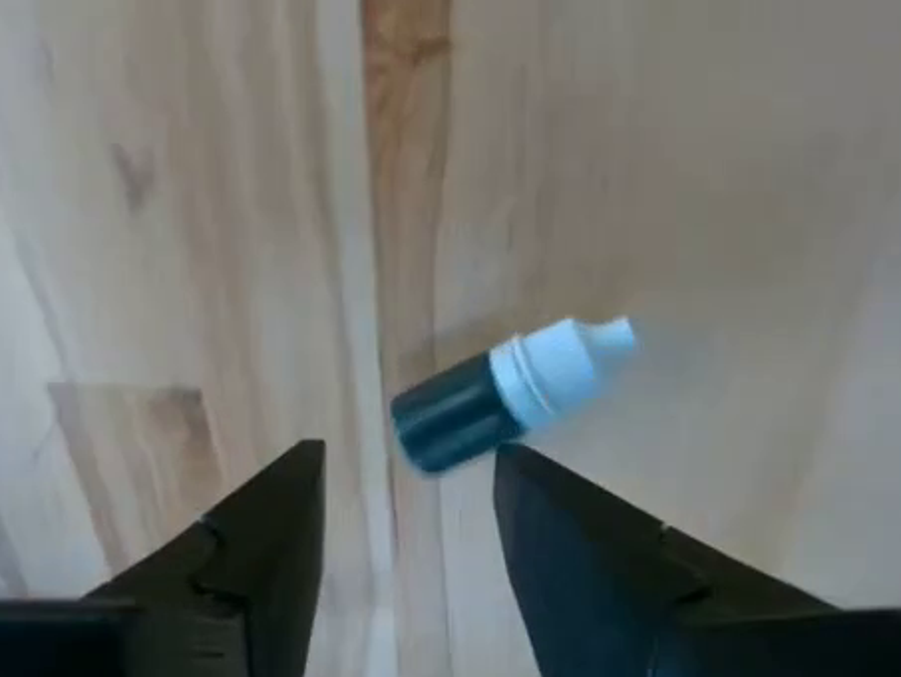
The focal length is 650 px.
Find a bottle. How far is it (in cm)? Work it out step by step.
Position in the image: (524, 385)
Edges: (400, 443), (632, 333)
Span in the image = sqrt((632 - 400)^2 + (443 - 333)^2) = 257 px
Actual span: about 5.1 cm
Distance = focal length * actual span / span in the image = 650 * 5.1 / 257 = 12.9 cm
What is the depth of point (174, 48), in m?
0.12
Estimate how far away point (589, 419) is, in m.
0.14
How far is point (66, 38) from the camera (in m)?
0.12
